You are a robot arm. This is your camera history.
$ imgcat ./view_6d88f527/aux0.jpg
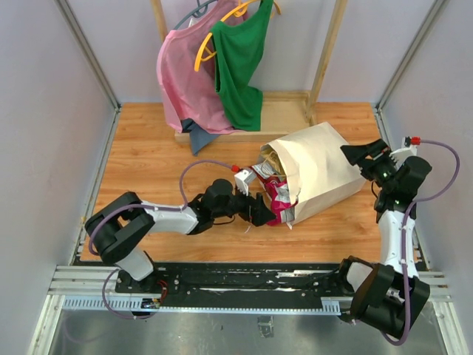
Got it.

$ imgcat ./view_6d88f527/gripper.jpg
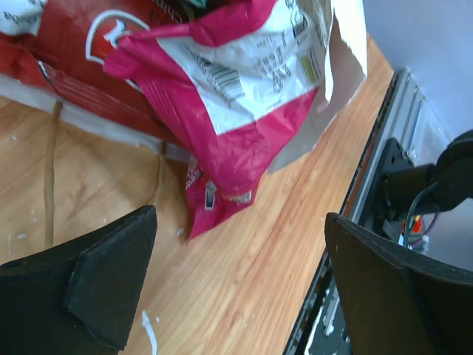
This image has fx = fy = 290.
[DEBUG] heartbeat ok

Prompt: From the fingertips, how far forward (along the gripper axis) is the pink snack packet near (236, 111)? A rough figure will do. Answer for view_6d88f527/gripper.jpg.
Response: Approximately 42 millimeters.

